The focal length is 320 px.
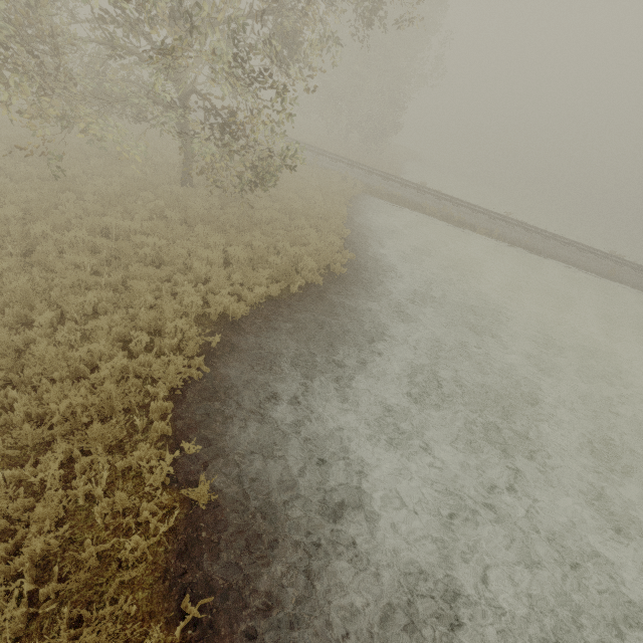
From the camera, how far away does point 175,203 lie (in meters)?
11.7

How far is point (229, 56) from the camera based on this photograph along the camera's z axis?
8.17 meters

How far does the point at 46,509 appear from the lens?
13.5 ft

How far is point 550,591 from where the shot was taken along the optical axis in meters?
5.69

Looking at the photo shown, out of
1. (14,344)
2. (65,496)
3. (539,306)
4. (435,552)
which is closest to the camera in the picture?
(65,496)

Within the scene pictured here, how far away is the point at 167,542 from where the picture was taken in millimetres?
4535

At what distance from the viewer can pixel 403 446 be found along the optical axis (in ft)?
23.3

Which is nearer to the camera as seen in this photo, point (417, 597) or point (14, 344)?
point (417, 597)

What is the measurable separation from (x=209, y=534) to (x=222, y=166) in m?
9.95

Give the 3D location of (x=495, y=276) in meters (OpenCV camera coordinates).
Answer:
(9.57, -2.46, 17.66)

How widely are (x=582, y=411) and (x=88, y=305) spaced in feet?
46.2

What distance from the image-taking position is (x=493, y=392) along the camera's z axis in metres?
9.53

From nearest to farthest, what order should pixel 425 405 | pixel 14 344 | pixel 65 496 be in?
pixel 65 496 → pixel 14 344 → pixel 425 405

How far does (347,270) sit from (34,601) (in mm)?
11145

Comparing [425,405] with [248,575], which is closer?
[248,575]

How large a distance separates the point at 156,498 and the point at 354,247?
12094 mm

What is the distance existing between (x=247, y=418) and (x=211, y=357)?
177cm

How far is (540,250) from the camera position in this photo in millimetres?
22797

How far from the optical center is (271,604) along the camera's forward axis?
438 centimetres

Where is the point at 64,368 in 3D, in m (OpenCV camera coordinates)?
(-4.60, 0.84, 5.77)

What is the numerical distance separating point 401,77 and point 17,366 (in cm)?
3266

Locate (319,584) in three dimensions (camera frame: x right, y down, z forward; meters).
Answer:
(-0.02, 3.86, 4.72)

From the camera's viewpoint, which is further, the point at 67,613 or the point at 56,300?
the point at 56,300
